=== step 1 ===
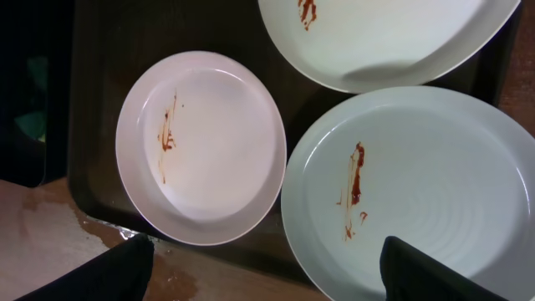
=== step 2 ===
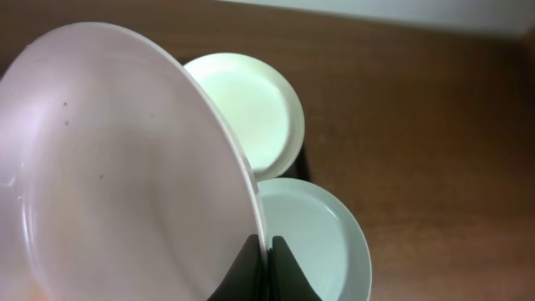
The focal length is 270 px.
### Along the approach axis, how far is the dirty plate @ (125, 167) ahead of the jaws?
0.031 m

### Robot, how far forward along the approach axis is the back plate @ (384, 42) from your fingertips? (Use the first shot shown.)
0.166 m

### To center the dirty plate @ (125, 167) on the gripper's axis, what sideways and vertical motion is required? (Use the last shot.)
left: 0.061 m and up: 0.015 m

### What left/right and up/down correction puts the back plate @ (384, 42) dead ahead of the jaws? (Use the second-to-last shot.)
right: 0.097 m and up: 0.059 m

